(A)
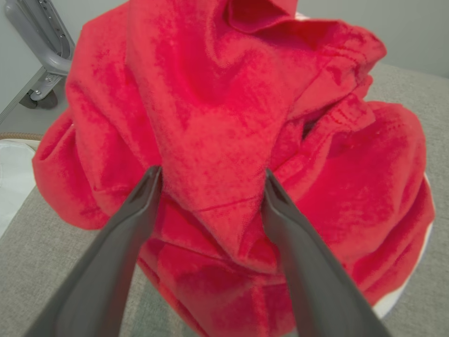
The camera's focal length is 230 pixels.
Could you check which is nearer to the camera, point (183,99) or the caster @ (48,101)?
point (183,99)
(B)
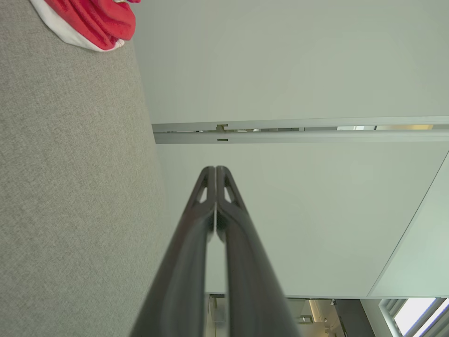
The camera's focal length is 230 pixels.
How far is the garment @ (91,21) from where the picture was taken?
18.7 centimetres
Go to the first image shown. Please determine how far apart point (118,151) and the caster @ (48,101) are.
76.1 centimetres
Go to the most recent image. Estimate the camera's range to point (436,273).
107.7 centimetres
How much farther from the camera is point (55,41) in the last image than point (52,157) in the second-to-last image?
7.2 centimetres
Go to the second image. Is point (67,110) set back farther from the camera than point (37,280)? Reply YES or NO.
YES
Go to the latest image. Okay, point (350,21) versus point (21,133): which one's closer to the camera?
point (21,133)
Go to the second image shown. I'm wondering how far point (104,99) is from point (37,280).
18.7 centimetres
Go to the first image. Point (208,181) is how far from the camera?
8.7 centimetres
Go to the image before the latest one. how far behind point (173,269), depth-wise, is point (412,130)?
2.4 centimetres
